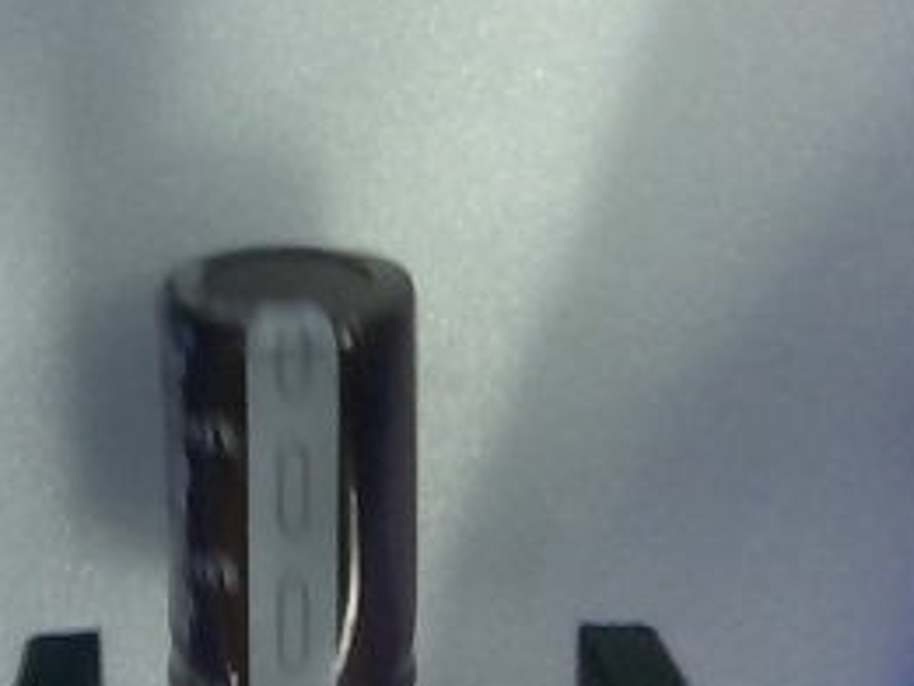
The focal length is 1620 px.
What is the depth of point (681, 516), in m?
0.241
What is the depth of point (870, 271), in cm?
23.5
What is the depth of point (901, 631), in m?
0.246
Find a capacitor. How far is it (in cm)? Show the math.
Pixel: (285, 341)
Opposite edges: (171, 503), (416, 496)
Size in the image = √((416 − 171)² + (503 − 496)²) = 245 px
Physical size ≈ 3.0 cm
Distance = focal length × physical size / size in the image = 1620 × 3.0 / 245 = 19.8 cm
